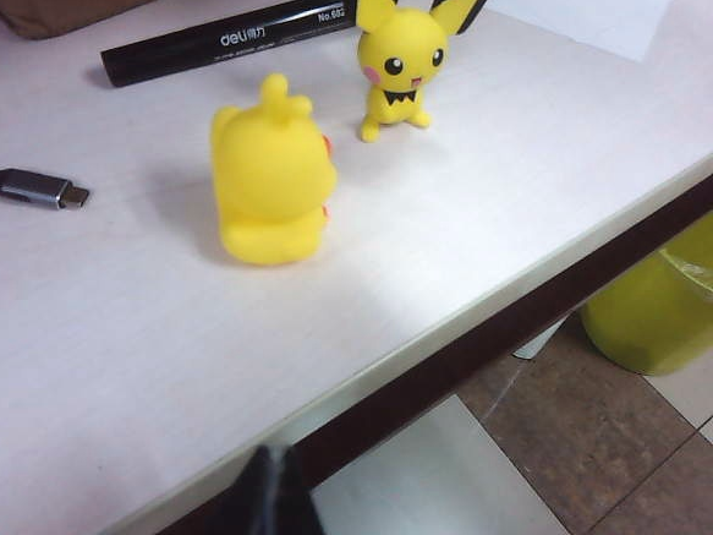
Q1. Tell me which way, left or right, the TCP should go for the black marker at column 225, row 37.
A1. Left

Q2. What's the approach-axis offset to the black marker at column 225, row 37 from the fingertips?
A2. About 7.7 inches

